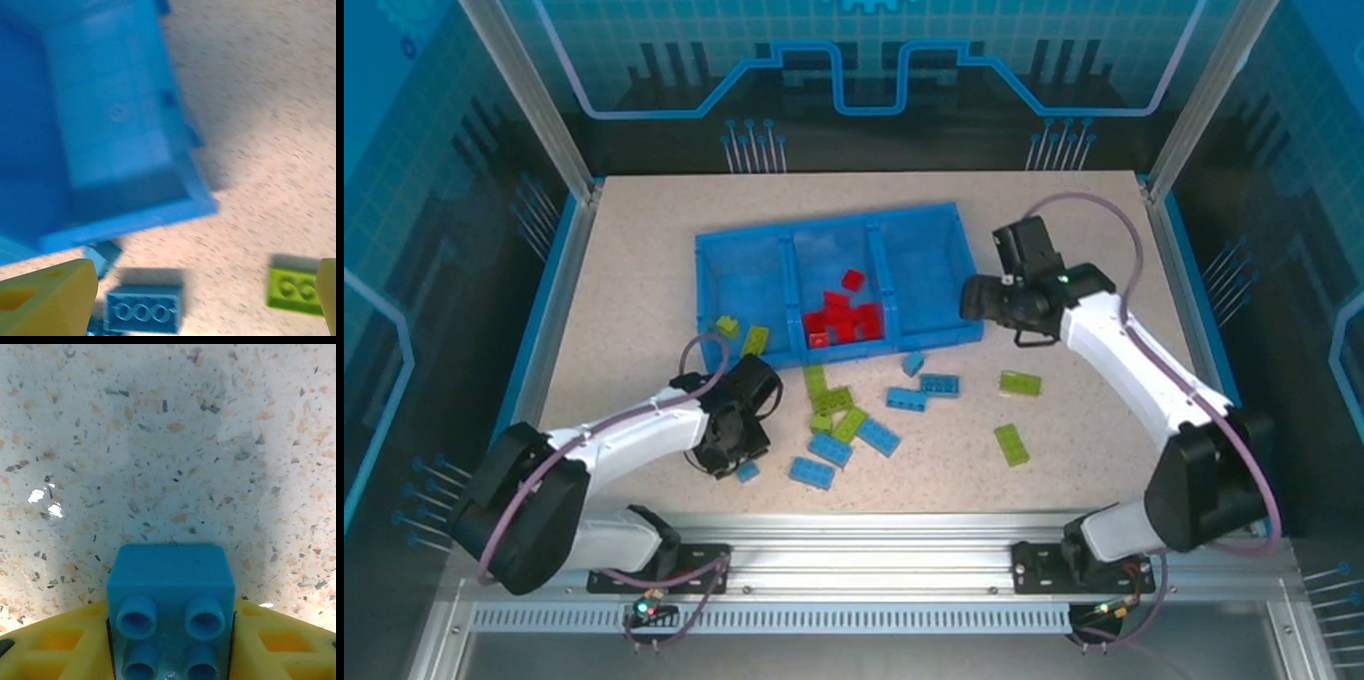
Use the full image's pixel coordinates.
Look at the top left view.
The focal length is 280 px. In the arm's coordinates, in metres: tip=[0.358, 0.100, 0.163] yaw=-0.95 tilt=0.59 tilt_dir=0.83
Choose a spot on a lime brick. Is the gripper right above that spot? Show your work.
Lime brick: at (295, 290)
Where the gripper would land: (229, 230)
Gap right in the image ≈ 0.053 m
Gap up in the image ≈ -0.049 m
Image right, in the arm's axes = (cos(yaw), sin(yaw)) = (cos(-0.95), sin(-0.95)) = (0.582, -0.813)
Image up, in the arm's axes = (-sin(yaw), cos(yaw)) = (0.813, 0.582)
Move = gap right * image right + gap up * image up = 0.053 * (0.582, -0.813) + (-0.049) * (0.813, 0.582) = (-0.009, -0.072) m
Target = tip + move = (0.358, 0.100) + (-0.009, -0.072) = (0.349, 0.028) m
Length of the move = sqrt((-0.009)^2 + (-0.072)^2) = 0.073 m
Lined up (within 0.02 m)? 0.073 >= 0.02, so no
